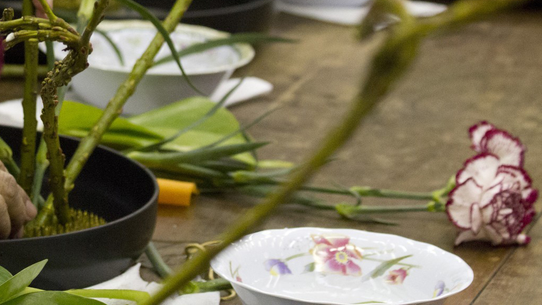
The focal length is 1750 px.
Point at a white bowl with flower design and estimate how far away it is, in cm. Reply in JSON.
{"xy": [157, 76], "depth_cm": 119.1}
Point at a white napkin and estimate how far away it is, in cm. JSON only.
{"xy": [239, 95], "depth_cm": 124.5}
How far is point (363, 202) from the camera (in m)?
1.103
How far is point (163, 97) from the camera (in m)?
1.203
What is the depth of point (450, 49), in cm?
135.9
